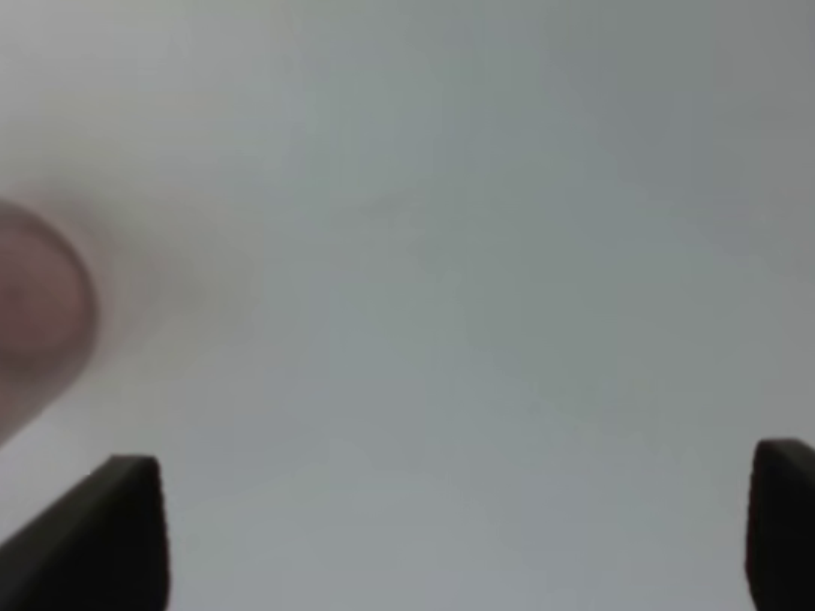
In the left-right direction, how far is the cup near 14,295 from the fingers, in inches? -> 4.7in to the left.
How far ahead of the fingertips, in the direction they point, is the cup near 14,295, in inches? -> About 5.5in.
